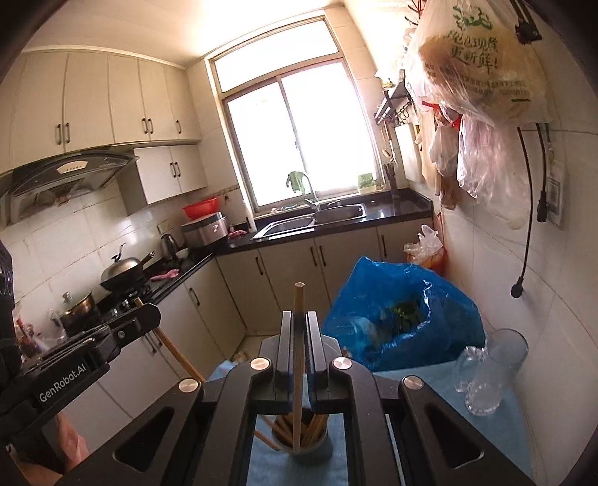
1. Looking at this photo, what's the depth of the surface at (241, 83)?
5.1ft.
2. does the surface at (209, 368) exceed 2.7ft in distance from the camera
Yes.
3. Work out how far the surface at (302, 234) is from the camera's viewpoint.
4.3ft.
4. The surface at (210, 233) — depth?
4.8ft.
